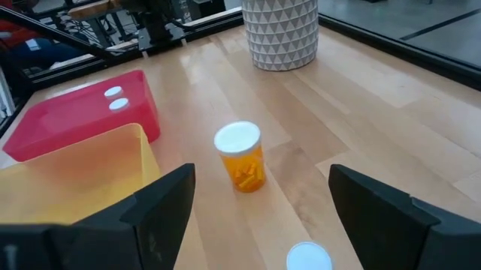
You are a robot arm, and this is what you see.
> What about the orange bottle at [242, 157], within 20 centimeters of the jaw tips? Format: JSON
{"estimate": true}
